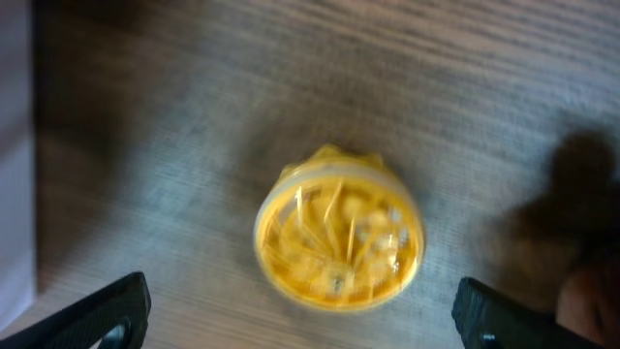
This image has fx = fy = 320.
Operator: Compare the depth of the surface at column 85, row 20 and the surface at column 346, row 328. Which is farther?
Robot: The surface at column 346, row 328
Operator: What's the 3D distance the surface at column 323, row 178 to the surface at column 261, row 47?
Robot: 4.5 centimeters
Operator: Distance of the surface at column 280, row 85 from the lens?
Robot: 10.0 centimeters
Operator: How far would I have to move to get from the surface at column 346, row 328 to the surface at column 85, row 20 in a straight line?
Robot: 15.1 centimeters
Operator: For the surface at column 258, row 265 and the surface at column 323, row 178, which is farther from the camera?
Robot: The surface at column 258, row 265
Operator: camera to the surface at column 583, row 93 distance pls
Robot: 9.3 centimeters
Operator: How far into the scene is the surface at column 261, row 47, counting from the camera?
Robot: 9.5 centimeters
Operator: Distance, the surface at column 258, row 265 to the surface at column 583, row 93?
Robot: 12.5 centimeters
